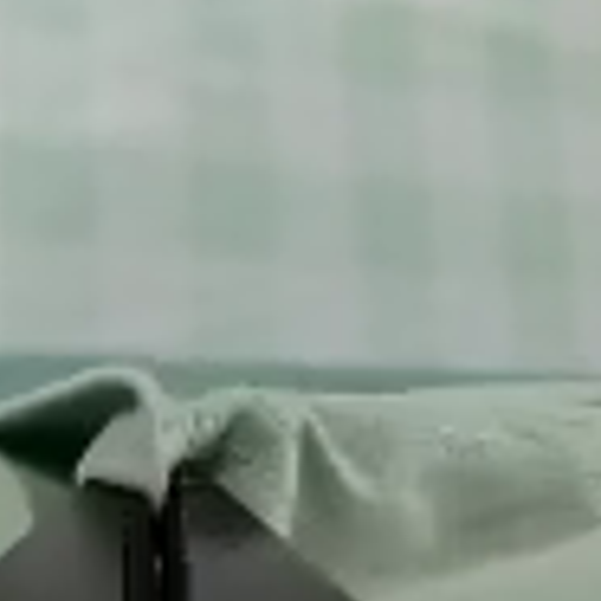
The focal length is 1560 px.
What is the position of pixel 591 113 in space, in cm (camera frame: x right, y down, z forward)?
(13.1, -8.5, 71.3)

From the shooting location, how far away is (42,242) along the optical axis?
551 mm

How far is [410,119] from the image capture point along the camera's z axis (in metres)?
0.655

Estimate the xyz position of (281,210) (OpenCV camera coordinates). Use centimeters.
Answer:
(-0.8, -3.6, 61.0)

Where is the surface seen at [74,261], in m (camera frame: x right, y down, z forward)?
(-0.081, -0.014, 0.556)

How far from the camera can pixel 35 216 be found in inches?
21.72

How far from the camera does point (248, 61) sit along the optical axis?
0.617 meters

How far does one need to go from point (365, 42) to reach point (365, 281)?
10.4 cm

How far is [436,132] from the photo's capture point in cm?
66.1

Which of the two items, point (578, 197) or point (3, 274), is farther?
point (578, 197)

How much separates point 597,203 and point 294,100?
0.160 metres

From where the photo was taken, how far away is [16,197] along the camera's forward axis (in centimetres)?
54.9

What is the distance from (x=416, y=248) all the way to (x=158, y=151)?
0.121 meters

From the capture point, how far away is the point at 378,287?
627mm

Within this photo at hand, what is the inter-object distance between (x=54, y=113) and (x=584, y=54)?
27.2 centimetres

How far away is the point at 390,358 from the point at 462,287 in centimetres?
5.0

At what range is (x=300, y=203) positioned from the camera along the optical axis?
0.616 meters

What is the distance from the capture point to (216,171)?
598 mm

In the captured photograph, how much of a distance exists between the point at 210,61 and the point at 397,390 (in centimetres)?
15.0
